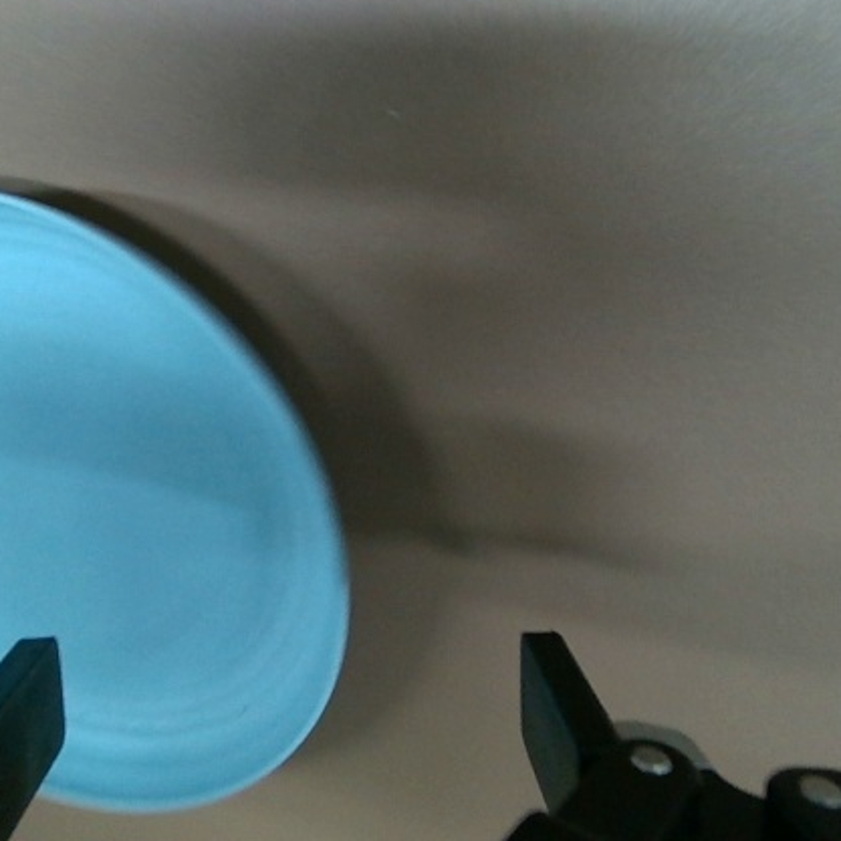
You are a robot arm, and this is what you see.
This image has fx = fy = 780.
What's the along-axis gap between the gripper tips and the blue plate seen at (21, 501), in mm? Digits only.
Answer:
82
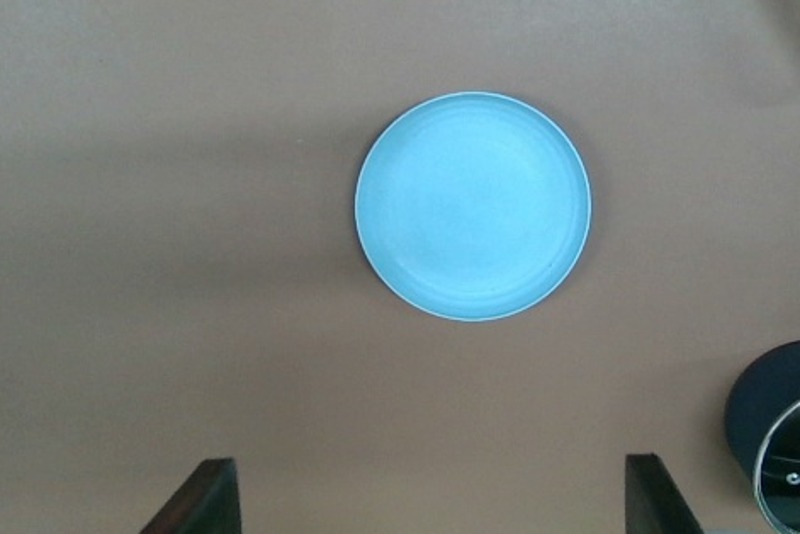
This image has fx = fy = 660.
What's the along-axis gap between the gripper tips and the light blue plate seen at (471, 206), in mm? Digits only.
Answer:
425
